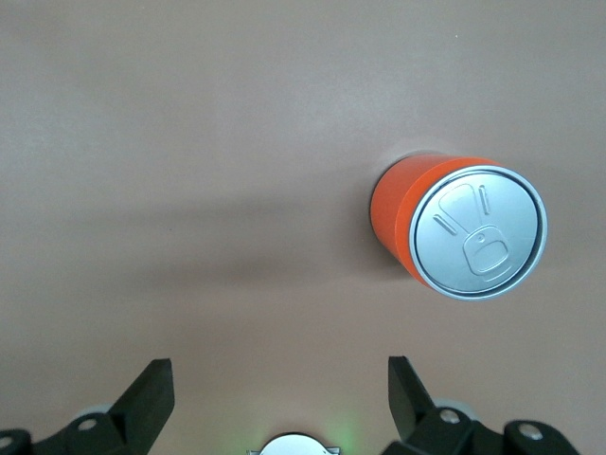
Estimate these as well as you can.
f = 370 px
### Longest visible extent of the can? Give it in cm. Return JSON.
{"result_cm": 24.3}

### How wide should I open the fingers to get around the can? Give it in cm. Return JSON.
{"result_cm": 16.2}

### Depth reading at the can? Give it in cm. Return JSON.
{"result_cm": 42.5}

